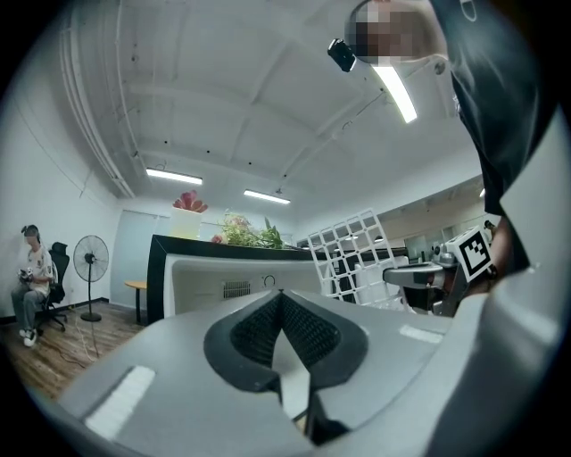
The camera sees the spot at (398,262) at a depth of 44 centimeters.
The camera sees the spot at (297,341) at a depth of 8 centimeters.
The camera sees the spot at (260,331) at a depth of 8 centimeters.
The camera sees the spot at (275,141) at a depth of 284 centimeters.
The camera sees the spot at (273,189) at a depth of 460 centimeters.
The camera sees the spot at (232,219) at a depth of 30 centimeters.
